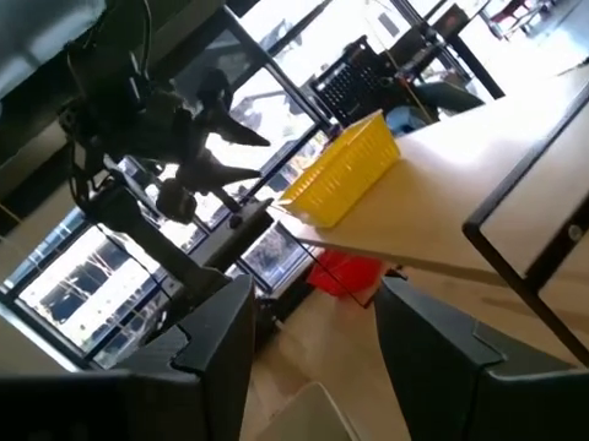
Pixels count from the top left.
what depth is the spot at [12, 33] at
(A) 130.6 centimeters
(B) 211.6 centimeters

B

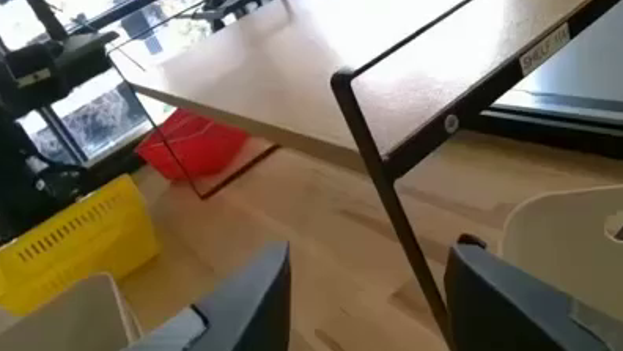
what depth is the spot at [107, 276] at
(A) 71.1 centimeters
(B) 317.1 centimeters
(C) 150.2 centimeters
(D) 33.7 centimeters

D

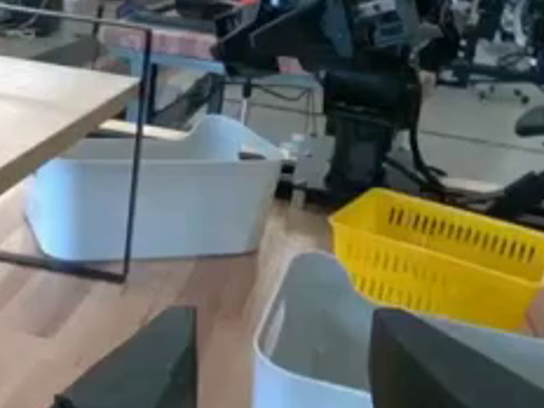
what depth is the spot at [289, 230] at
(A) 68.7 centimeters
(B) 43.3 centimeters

A

